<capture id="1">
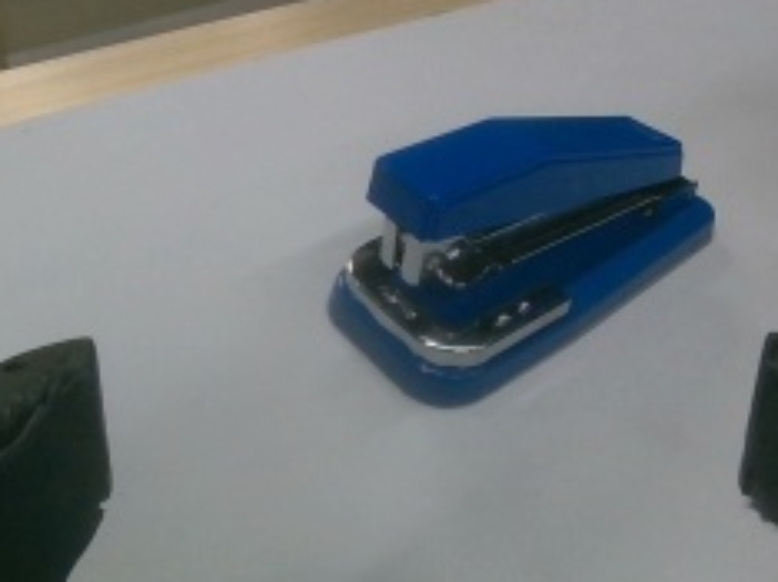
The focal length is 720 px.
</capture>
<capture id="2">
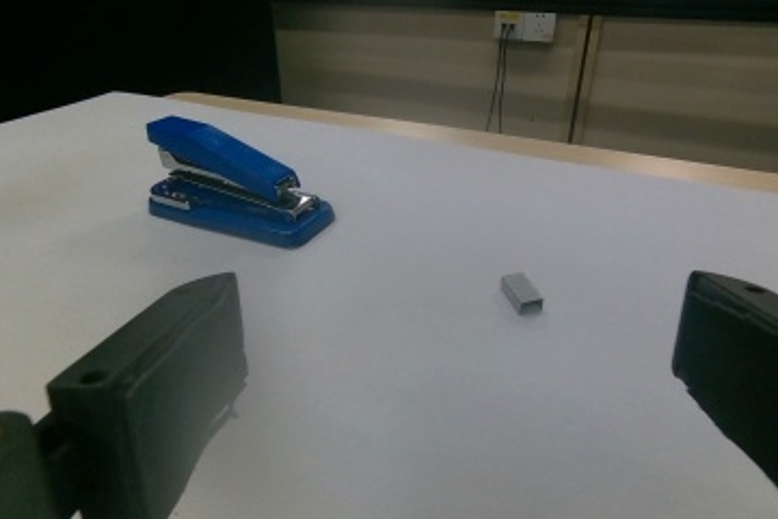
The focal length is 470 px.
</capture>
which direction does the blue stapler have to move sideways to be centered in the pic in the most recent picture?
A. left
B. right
B

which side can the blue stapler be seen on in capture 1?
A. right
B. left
A

